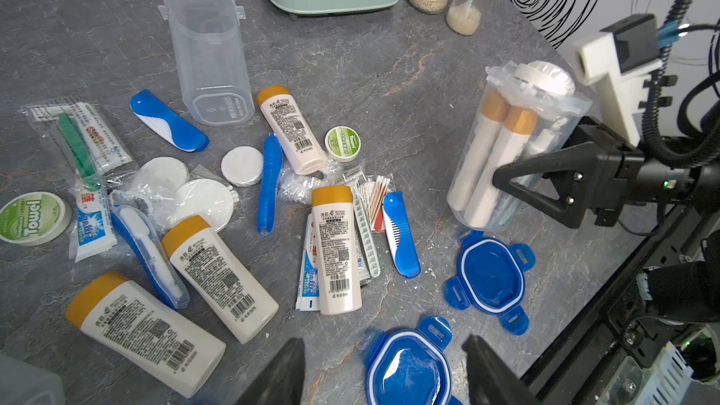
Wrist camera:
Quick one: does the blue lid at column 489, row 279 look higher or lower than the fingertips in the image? higher
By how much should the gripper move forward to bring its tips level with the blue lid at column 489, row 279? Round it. 19 cm
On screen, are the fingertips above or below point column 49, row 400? above
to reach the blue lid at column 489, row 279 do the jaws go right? yes
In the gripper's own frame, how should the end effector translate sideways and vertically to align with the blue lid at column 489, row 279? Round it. right: 13 cm, then down: 15 cm
